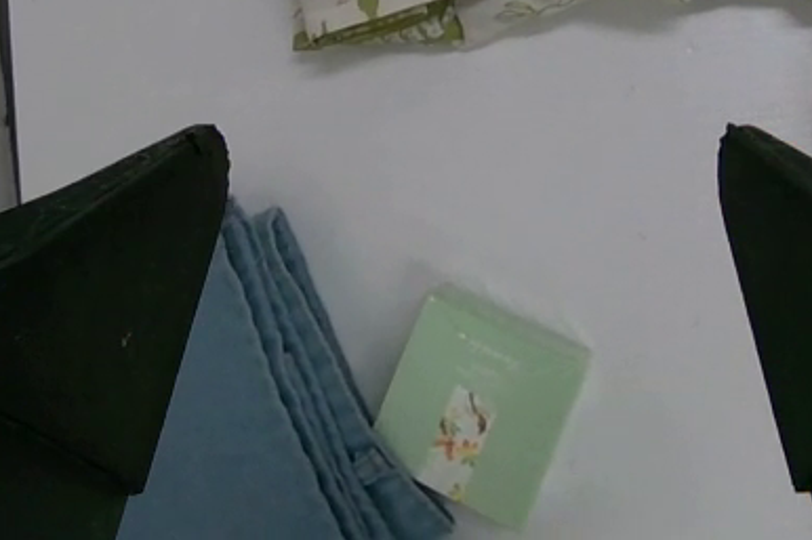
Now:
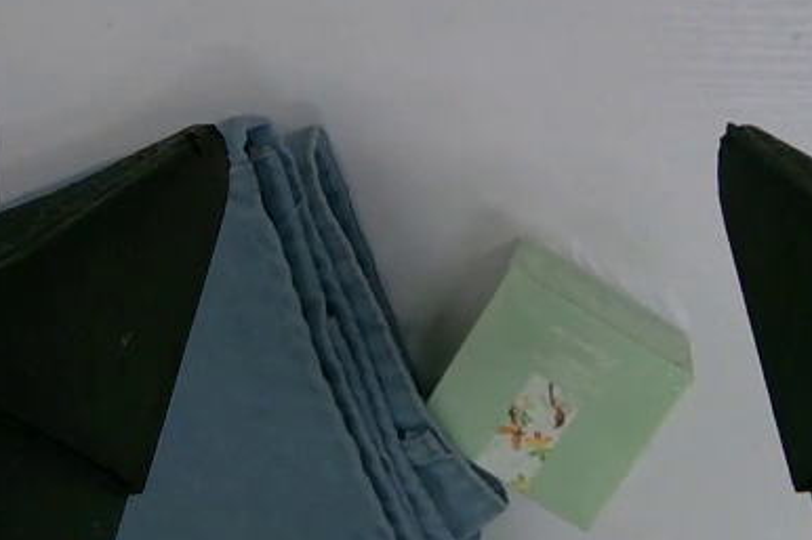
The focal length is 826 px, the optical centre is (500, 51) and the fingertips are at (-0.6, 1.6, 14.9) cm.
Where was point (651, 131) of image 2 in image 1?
[532, 177]
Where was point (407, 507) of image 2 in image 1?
[361, 526]
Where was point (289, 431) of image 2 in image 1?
[258, 465]
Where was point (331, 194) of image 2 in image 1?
[288, 260]
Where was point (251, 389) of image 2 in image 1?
[226, 431]
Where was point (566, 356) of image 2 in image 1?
[480, 365]
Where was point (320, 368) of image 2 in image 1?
[279, 395]
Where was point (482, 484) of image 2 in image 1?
[426, 500]
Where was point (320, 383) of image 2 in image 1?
[279, 409]
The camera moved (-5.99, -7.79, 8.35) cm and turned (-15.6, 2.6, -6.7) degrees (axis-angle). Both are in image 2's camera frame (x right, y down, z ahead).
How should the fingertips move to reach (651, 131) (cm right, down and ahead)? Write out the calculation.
Same point in image 1: (532, 177)
Lens distortion: small
Corrected for the turn = (532, 177) rotated by (15.6, -2.6, 6.7) degrees = (493, -48)
Shift in y = -48 - 131 = -179 px
Pixels from centre = -48 - 51 = -99 px
Depth = (focal length * move down - pixels from centre * move ahead) / shift = (826 * (-7.79) - (-99) * 8.35) / (-179) = (-6434.54 - (-826.65)) / (-179) = -5607.89 / (-179) = 31.3 cm
Right of the camera = (x - centre x) * depth / focal length = (651 - 500) * 31.3 / 826 = 5.7 cm
Down from the camera = (y - centre y) * depth / focal length = (131 - 51) * 31.3 / 826 = 3.0 cm
From the fingertips = (right, down, depth) - fingertips = (5.7, 3.0, 31.3) - (-0.6, 1.6, 14.9) = (6.3, 1.4, 16.4) cm
Between the fingers? no
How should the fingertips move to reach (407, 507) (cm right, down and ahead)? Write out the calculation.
Same point in image 1: (361, 526)
Lens distortion: small
Corrected for the turn = (361, 526) rotated by (15.6, -2.6, 6.7) degrees = (301, 246)
Shift in y = 246 - 507 = -261 px
Pixels from centre = 246 - 51 = 195 px
Depth = (focal length * move down - pixels from centre * move ahead) / shift = (826 * (-7.79) - 195 * 8.35) / (-261) = (-6434.54 - 1628.25) / (-261) = -8062.79 / (-261) = 30.9 cm
Right of the camera: about -3.5 cm
Down from the camera: about 17.3 cm
From the fingertips = (right, down, depth) - fingertips = (-3.5, 17.3, 30.9) - (-0.6, 1.6, 14.9) = (-2.9, 15.7, 16.0) cm
Between the fingers? no
